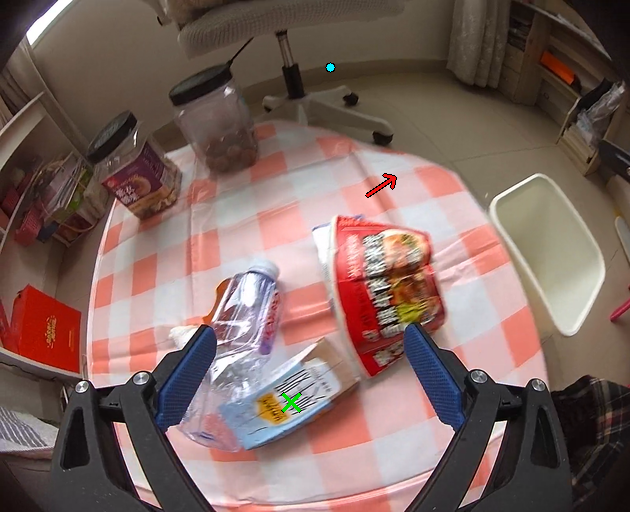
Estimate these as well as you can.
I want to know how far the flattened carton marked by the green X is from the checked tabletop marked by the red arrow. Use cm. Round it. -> 28 centimeters
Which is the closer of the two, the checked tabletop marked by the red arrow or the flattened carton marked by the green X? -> the flattened carton
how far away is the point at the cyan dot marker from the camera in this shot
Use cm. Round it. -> 91 centimeters
